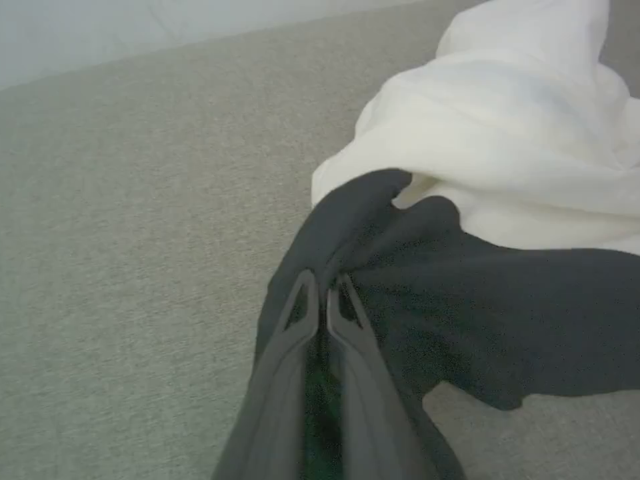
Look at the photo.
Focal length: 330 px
Find the real distance, not the image one, between the point at <29, 371> and the point at <1, 443>. -> about 0.033 m
Estimate the real-world distance between the point at <189, 343> and the dark sleeve cloth at pixel <509, 333>. -> about 0.151 m
The point at <1, 443> vs the point at <1, 95>: is the first one farther from the camera? -> nope
Report the depth value at the dark sleeve cloth at pixel <509, 333>. -> about 0.146 m
The point at <238, 146> — depth? -> about 0.221 m
Tell me the distance between the point at <628, 309> and the point at <1, 95>. -> about 0.503 m
